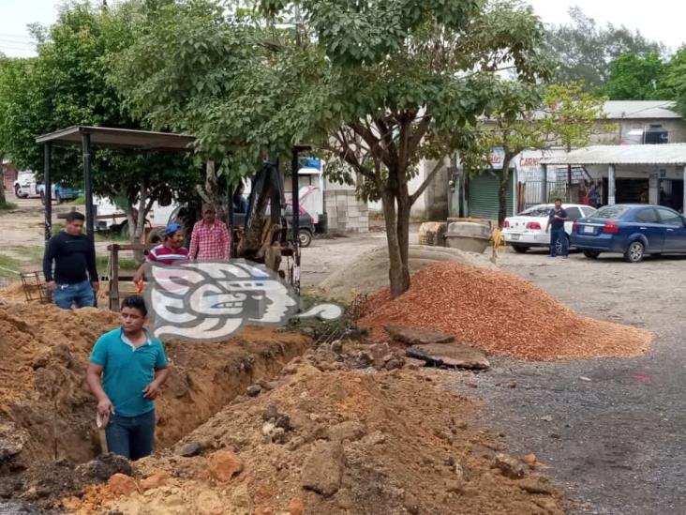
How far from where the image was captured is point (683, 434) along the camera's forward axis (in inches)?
294

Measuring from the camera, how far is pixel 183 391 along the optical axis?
8680 millimetres

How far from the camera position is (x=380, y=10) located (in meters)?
10.1

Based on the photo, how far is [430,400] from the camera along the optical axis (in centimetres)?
808

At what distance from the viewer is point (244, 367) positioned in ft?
32.0

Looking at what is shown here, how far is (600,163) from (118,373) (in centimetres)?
2794

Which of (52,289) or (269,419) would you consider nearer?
(269,419)

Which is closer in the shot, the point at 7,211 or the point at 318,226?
the point at 318,226

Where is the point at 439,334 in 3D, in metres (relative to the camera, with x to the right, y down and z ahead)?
(1.22, 0.97, 10.94)

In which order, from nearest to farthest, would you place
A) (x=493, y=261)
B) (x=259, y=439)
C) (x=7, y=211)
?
1. (x=259, y=439)
2. (x=493, y=261)
3. (x=7, y=211)

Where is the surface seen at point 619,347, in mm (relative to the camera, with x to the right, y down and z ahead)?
(3575, 1161, 11141)

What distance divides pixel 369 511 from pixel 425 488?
2.15 feet

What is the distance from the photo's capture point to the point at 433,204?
1515 inches

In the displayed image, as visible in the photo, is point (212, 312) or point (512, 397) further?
point (212, 312)

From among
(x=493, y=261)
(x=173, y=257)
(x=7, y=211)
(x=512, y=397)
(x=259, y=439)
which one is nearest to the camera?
(x=259, y=439)

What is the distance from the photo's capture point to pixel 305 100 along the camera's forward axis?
10.2 metres

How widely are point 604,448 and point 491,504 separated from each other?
2.01 m

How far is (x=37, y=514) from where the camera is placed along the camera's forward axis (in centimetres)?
473

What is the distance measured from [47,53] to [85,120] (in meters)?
1.79

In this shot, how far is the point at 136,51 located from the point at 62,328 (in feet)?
17.2

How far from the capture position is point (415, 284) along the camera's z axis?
41.8ft

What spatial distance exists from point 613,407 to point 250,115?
535 centimetres

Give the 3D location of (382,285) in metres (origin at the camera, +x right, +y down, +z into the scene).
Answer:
(0.66, 0.47, 14.34)
